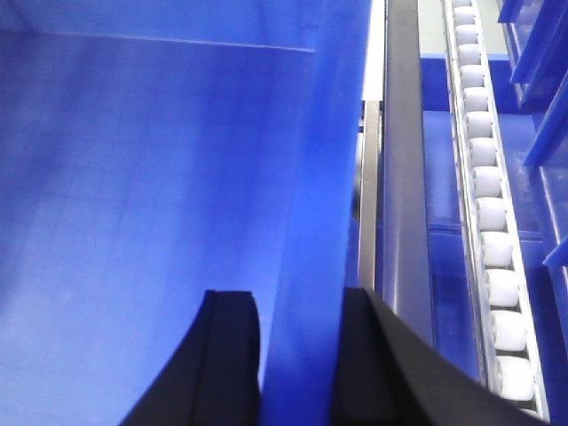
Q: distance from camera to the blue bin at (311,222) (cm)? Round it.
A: 10 centimeters.
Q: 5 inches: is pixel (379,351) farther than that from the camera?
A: No.
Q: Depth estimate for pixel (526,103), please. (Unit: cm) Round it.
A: 45 centimeters.
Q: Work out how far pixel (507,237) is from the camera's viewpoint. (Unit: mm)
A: 394 millimeters.
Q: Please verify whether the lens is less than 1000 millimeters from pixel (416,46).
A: Yes.
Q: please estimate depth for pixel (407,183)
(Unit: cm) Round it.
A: 40 centimeters.
